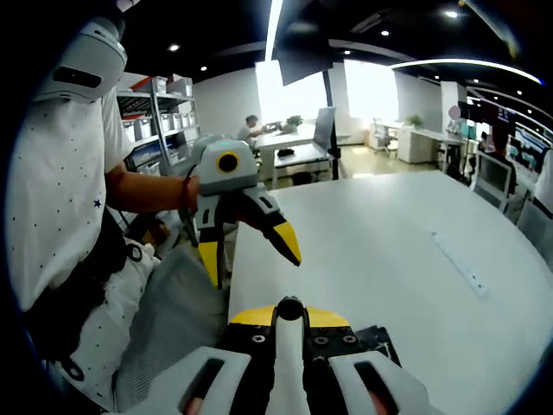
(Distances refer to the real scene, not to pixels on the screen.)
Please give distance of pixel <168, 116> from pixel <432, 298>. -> Best guess: 260.4 centimeters.
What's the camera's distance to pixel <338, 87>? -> I'd estimate 357.4 centimeters.
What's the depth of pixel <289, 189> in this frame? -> Maybe 81.3 centimeters.
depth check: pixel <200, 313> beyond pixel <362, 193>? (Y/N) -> N
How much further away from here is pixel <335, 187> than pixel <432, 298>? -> Looks like 49.4 centimeters.
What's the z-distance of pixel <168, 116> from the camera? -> I'd say 159.8 centimeters.
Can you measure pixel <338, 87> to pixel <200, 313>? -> The distance is about 501.5 centimeters.
